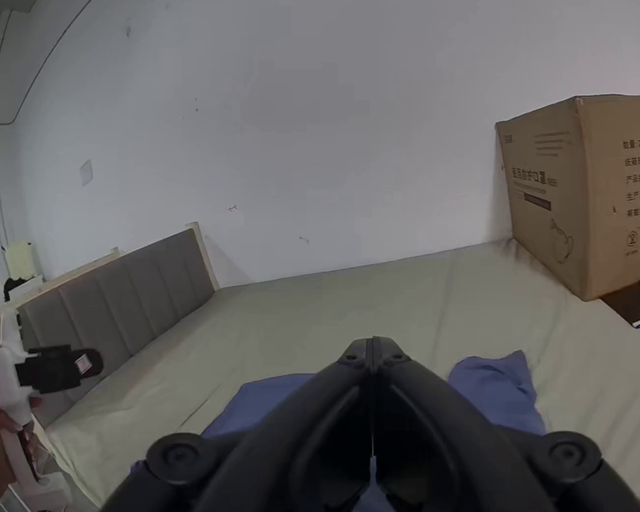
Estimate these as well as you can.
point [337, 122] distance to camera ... 106.9 cm
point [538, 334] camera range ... 46.0 cm
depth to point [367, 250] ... 121.5 cm
